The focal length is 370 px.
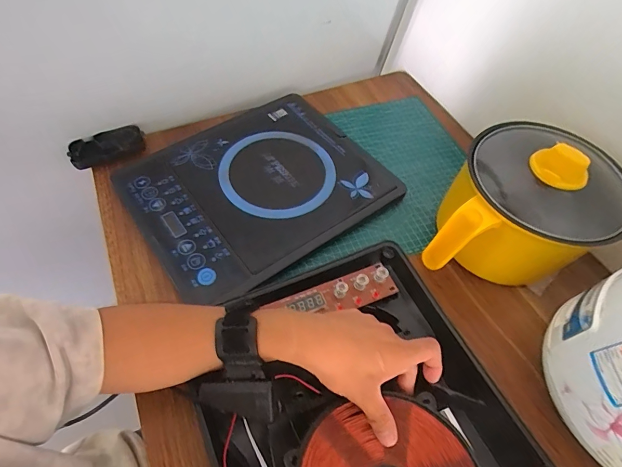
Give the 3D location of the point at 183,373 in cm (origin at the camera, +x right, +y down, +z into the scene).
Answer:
(-11.2, 12.2, 31.5)

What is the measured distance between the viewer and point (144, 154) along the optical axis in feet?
1.850

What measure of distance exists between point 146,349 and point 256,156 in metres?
0.345

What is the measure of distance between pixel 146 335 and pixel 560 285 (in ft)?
1.663

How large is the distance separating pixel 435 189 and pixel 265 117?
30.0 centimetres

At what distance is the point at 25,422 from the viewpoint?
25.8 centimetres

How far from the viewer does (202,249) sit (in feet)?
1.535

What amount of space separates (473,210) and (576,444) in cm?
25.3

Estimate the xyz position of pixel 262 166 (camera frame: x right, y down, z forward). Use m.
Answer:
(-0.076, -0.103, 0.559)

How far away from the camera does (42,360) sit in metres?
0.279

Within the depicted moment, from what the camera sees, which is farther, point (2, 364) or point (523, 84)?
point (523, 84)

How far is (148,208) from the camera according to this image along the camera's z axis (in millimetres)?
501

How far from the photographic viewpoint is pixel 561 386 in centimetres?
38.7

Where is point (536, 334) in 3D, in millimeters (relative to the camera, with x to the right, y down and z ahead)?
(264, 119, 467)

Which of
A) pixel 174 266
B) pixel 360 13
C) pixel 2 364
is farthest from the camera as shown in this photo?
pixel 360 13

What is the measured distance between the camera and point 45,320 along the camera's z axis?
30.3 cm

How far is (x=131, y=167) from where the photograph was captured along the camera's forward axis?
54.9 cm

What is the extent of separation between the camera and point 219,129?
60.1cm

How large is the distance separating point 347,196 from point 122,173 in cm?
34.4

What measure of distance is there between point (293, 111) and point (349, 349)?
44.5 cm

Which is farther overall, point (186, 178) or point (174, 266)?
point (186, 178)

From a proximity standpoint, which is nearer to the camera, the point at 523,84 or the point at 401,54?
the point at 523,84

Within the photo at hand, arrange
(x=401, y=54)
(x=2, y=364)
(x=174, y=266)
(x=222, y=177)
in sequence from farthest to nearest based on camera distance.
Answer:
1. (x=401, y=54)
2. (x=222, y=177)
3. (x=174, y=266)
4. (x=2, y=364)
